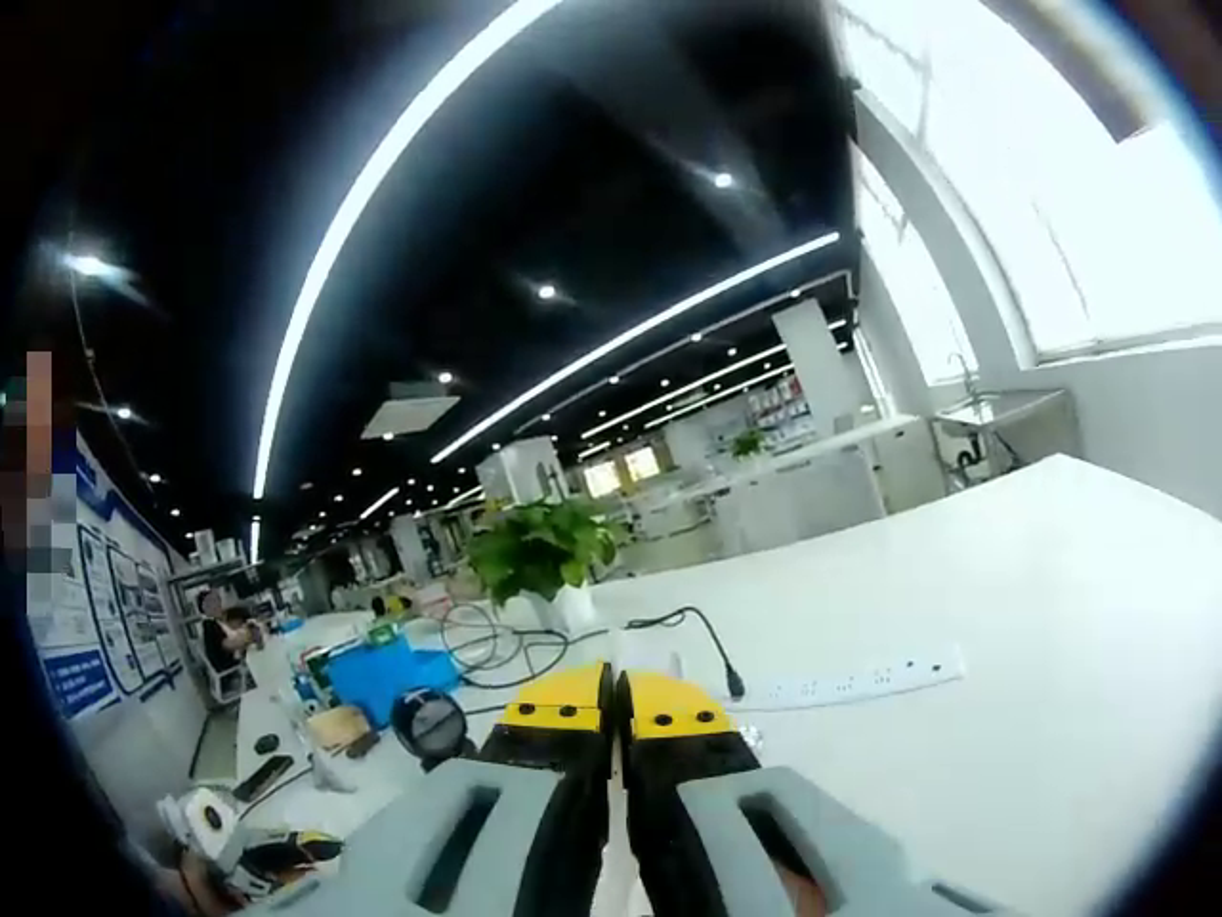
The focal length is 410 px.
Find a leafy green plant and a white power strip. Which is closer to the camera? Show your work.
Leafy green plant: pixel (541, 549), depth ≈ 81.9 cm
White power strip: pixel (909, 673), depth ≈ 30.1 cm
Depths: 30.1 < 81.9
Closer: white power strip
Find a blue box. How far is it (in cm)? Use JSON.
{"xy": [371, 677], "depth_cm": 53.0}
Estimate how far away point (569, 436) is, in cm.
522.5
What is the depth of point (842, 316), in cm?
508.0
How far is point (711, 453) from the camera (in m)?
5.024
